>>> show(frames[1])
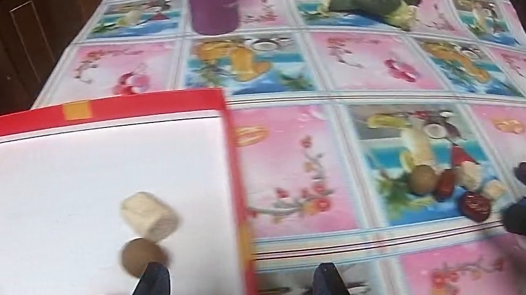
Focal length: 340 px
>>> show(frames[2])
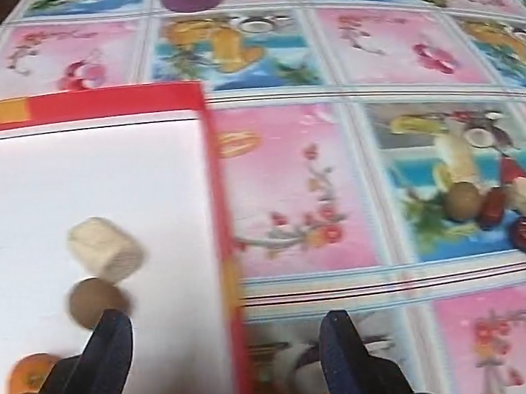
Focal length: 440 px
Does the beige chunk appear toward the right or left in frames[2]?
left
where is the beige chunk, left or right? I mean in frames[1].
left
